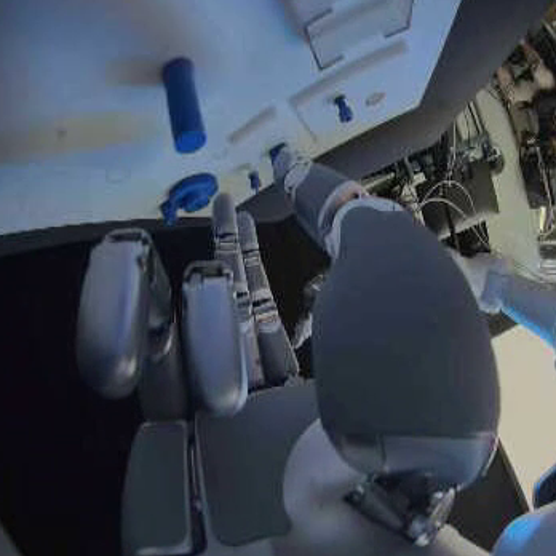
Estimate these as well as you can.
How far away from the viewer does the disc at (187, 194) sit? 23.5 centimeters
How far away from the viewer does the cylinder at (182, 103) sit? 8.2 centimeters
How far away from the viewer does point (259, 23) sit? 8.6 centimeters
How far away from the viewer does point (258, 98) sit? 14.6 centimeters
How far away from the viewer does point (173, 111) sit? 8.3 centimeters
